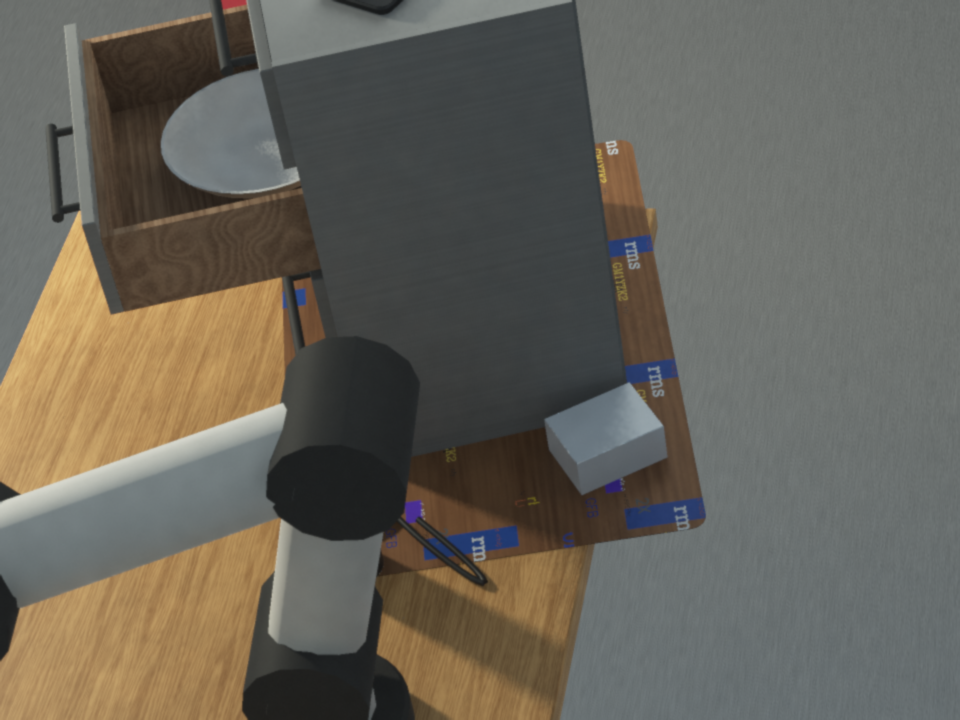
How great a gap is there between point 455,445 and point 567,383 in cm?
12.5

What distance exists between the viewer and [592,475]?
2286 mm

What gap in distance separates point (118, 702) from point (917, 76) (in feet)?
7.412

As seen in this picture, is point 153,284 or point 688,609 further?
point 688,609

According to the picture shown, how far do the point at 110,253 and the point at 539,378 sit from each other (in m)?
0.428

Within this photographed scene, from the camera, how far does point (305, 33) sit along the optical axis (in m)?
2.065

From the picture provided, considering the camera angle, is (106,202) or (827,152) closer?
(106,202)

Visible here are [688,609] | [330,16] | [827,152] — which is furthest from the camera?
[827,152]

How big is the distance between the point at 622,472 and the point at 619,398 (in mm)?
71

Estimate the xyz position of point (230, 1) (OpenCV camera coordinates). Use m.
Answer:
(-0.410, -0.589, 4.069)

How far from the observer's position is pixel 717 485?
3.456m

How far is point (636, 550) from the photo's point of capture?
133.44 inches

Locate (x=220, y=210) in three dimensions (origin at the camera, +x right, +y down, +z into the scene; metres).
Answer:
(-0.225, -0.130, 2.146)

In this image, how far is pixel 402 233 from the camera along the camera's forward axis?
217.8 centimetres

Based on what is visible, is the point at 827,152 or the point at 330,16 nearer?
the point at 330,16

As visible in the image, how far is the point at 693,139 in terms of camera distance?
4.012m

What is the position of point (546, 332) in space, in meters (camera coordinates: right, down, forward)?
(0.061, -0.025, 2.287)

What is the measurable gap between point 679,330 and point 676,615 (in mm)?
553

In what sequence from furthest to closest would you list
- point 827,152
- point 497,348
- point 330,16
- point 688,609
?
point 827,152 → point 688,609 → point 497,348 → point 330,16

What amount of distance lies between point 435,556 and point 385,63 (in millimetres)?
478

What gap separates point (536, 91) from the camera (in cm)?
210.0

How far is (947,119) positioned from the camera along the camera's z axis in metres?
3.960

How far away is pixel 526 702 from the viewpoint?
2.132 metres
